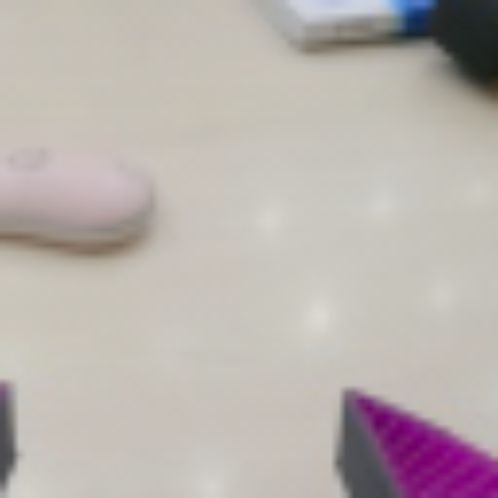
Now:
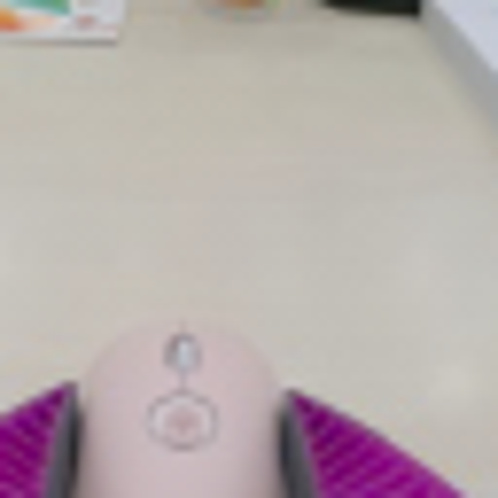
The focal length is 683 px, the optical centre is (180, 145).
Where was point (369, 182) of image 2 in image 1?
[168, 31]
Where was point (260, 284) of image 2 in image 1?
[110, 77]
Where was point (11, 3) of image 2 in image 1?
out of view
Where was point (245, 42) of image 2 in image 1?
out of view
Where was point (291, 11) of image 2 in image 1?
out of view
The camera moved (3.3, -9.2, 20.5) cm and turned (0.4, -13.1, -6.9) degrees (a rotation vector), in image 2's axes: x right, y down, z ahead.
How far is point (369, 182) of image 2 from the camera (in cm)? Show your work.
In image 1: (168, 31)
Lens distortion: too large to triangulate
Estimated depth ≈ 29.1 cm
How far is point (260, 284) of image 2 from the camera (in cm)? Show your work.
In image 1: (110, 77)
Lens distortion: small
Without the rotation = (110, 77) rotated by (-0.4, 13.1, 6.9) degrees = (275, 83)
Shift in y = 83 − 284 = -201 px
Pixels from centre = 83 − 145 = -62 px
Depth = (focal length × move down − pixels from centre × move ahead) / shift = (683 × (-9.2) − (-62) × 20.5) / (-201) = (-6283.6 − (-1271)) / (-201) = -5012.6 / (-201) = 24.9 cm
